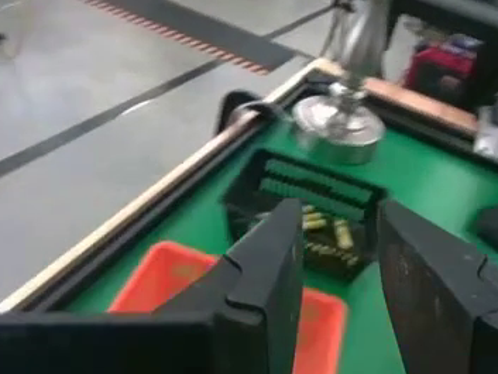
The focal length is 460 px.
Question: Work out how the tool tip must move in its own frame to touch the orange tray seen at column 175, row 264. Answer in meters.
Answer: left: 0.108 m; down: 0.156 m; forward: 0.203 m

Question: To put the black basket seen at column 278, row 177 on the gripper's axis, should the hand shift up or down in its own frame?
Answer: down

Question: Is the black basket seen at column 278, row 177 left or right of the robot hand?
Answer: left

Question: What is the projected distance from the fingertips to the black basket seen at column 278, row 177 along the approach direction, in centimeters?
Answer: 36.5 cm

